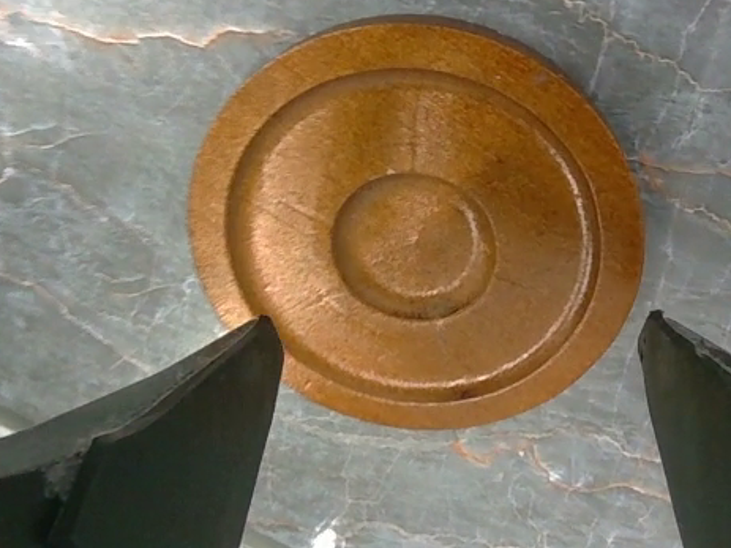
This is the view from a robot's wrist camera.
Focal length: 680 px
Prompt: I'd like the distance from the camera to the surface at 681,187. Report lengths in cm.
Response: 15.3 centimetres

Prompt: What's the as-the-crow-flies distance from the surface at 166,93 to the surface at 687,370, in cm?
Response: 13.0 centimetres

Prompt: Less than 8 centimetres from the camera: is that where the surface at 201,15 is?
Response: no

